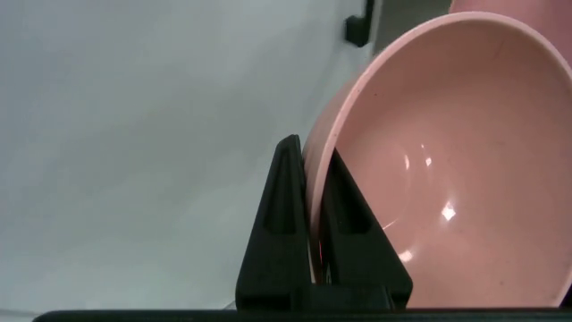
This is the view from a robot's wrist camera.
**How far into the scene is the surface at column 473, row 230, counting from the camera? Round it.**
Around 6 inches.

**For this image, determine the depth of the surface at column 492, row 160. Round it.**
Around 6 inches.

**What's the as-the-crow-flies distance from the surface at column 537, row 292 to the bowl located at column 447, row 170? Round it.**
Around 3 inches.

